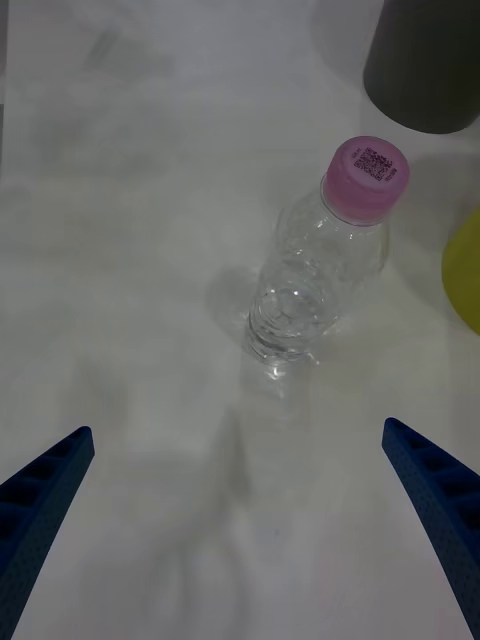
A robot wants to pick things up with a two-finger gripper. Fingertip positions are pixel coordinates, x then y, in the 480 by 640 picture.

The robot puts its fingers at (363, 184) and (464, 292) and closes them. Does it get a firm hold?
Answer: No

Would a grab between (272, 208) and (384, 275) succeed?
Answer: No

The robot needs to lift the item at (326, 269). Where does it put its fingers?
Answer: [[286, 189], [397, 251]]

